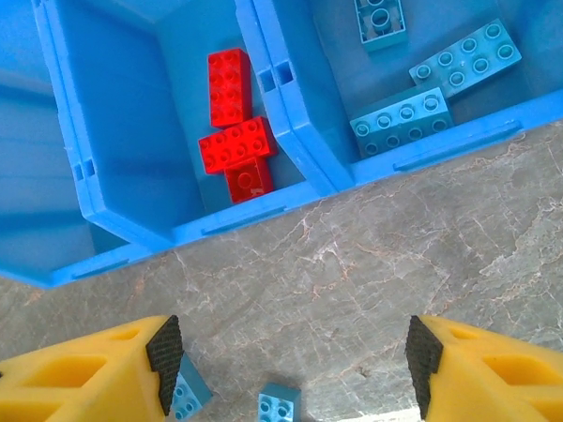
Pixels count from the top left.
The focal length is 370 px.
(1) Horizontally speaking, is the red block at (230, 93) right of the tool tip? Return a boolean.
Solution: False
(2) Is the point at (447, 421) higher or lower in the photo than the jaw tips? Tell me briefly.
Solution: The point at (447, 421) is lower in the photo.
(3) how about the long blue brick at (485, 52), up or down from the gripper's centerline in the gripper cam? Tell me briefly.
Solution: Nudge it up.
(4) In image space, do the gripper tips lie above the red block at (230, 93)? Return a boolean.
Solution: False.
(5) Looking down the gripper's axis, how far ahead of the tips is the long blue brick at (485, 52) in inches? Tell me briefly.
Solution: Roughly 7.5 in ahead of the tips.
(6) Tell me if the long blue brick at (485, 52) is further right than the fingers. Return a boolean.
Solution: True
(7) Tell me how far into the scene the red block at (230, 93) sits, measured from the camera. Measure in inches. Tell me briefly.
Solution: Somewhere near 12.2 in.
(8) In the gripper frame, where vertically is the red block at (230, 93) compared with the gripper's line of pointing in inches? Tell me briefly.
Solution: A correction of 0.5 in up.
